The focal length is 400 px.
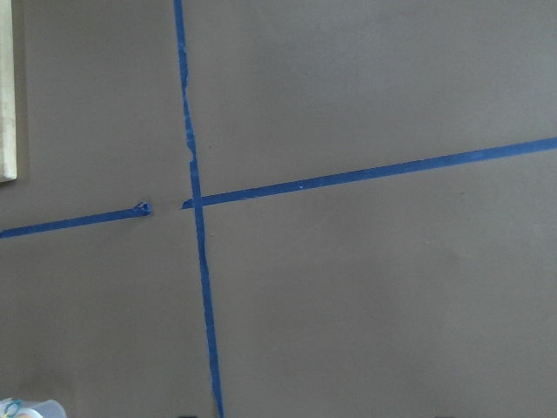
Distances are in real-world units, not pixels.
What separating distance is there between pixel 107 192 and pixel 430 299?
35.9 cm

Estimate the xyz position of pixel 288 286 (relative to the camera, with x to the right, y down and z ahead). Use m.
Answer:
(0.009, 0.079, 0.401)

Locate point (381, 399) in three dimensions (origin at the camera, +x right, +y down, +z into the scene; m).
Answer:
(0.094, 0.177, 0.372)

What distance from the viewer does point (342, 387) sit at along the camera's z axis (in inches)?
15.00

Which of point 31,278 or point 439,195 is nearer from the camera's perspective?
point 439,195

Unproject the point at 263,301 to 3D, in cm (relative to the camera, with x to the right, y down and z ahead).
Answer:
(-1.6, 9.5, 40.5)

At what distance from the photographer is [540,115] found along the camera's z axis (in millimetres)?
363

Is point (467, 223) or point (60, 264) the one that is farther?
point (60, 264)

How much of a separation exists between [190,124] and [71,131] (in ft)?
0.494

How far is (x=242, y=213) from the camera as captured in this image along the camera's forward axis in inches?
16.46

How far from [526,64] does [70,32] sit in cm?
50.1

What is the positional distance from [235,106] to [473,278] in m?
0.288

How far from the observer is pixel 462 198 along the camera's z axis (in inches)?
14.64

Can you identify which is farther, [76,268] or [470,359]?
[76,268]

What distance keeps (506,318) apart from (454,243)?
0.255 feet

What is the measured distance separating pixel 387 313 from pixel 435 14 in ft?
0.958

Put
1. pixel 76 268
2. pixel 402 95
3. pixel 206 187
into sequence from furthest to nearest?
pixel 76 268, pixel 206 187, pixel 402 95

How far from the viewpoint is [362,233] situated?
389mm

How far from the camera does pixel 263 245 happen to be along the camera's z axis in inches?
16.15

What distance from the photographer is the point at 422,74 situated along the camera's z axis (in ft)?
1.278

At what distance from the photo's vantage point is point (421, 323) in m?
0.371

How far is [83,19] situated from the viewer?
48.4 centimetres

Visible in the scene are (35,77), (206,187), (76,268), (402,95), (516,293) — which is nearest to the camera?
(516,293)
